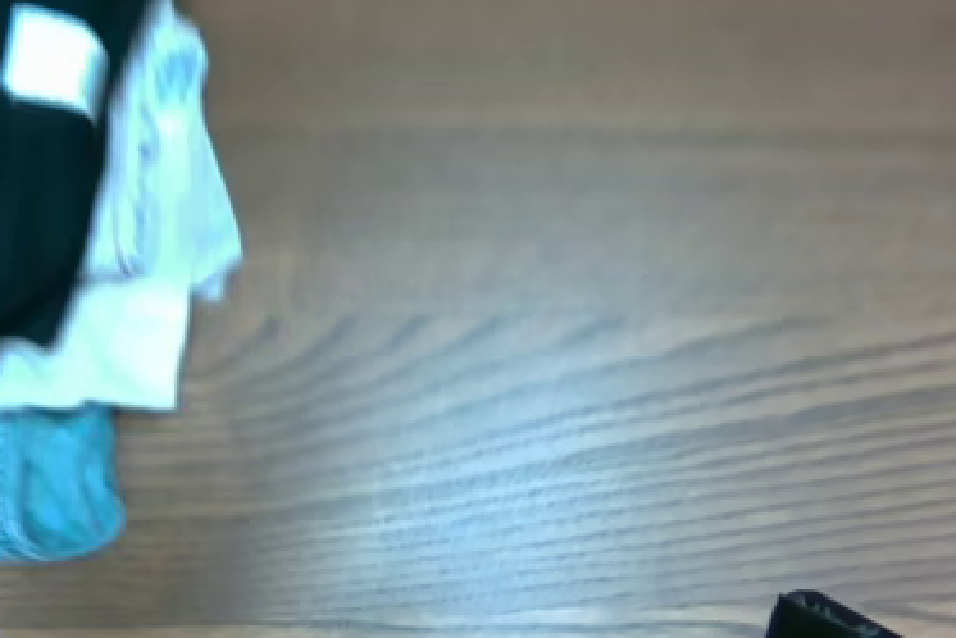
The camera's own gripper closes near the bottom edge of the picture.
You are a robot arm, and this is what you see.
**Question:** How far forward is the white tag, measured from the fingertips along where the gripper points?
**Answer:** 20.3 cm.

**Question:** Need the left-right offset of the white tag wrt the fingertips.
**Answer:** 10.1 cm left.

**Question:** Compute the up-down displacement of the white tag from the gripper's pointing axis in the gripper frame.
**Answer:** 3.3 cm up.

